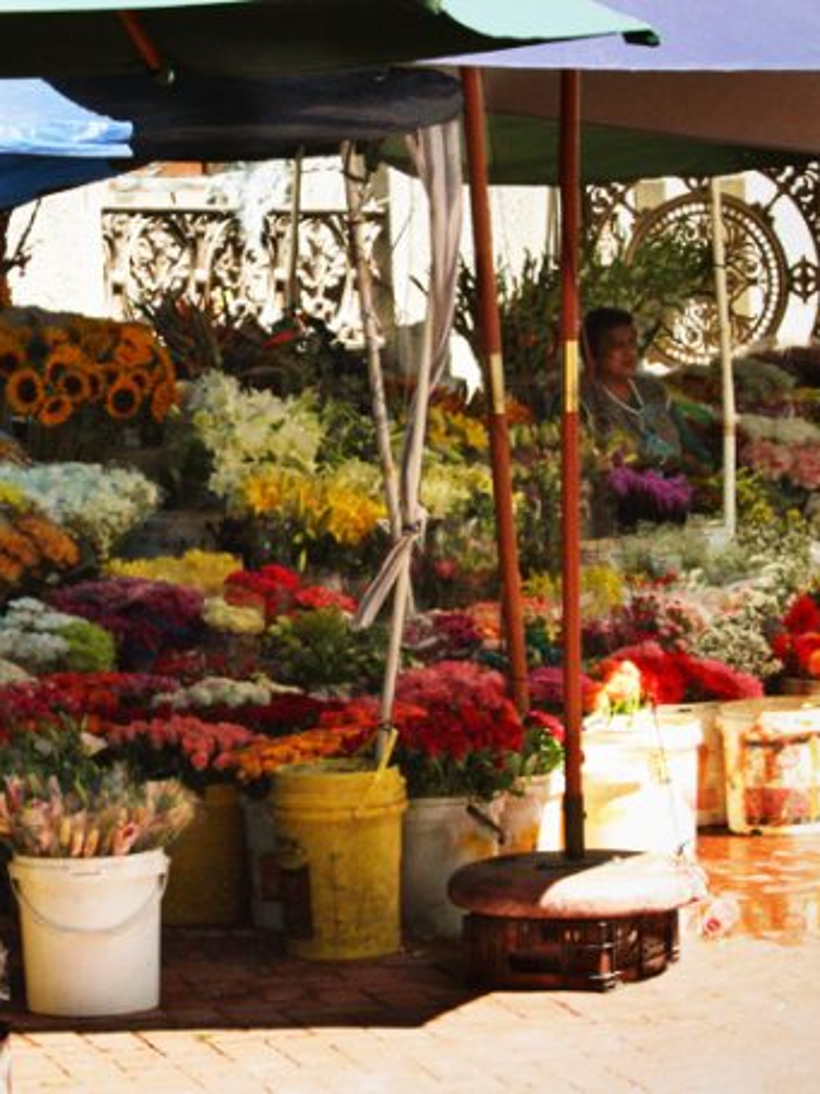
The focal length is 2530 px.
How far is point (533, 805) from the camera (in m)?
7.852
